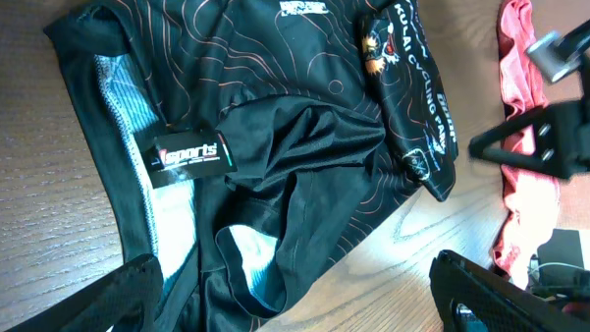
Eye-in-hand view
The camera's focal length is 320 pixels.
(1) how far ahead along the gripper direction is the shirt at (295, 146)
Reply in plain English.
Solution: Along the tool axis, the shirt at (295, 146) sits beyond the tool tip by 16.1 centimeters.
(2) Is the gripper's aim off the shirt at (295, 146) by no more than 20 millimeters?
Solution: No.
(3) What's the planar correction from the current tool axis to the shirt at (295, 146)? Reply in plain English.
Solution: To line the gripper up with the shirt at (295, 146) in its own frame, it should move 0.1 centimeters to the left and 3.3 centimeters down.
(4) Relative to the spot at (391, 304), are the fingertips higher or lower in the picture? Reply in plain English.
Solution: The fingertips are higher in the picture.
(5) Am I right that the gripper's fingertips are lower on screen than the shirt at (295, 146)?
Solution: Yes.
